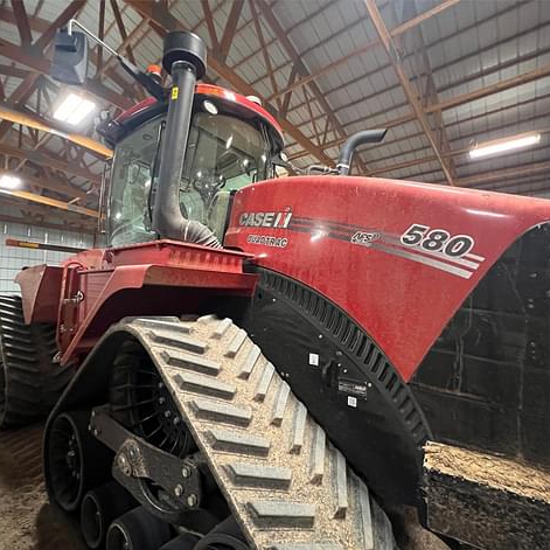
the air intake pipe located at <175, 139> depth (from camera) (meters): 2.81
true distance the air intake pipe located at <175, 139> to the point at <173, 258> (meters): 0.91
less depth (the point at <131, 361> vs the point at <484, 259>): point at <484, 259>
the point at <131, 361> distance from the point at <412, 250> (meters): 1.87
the point at <173, 258> camera range (meters): 2.42
depth to the point at <412, 250> (meters): 2.12
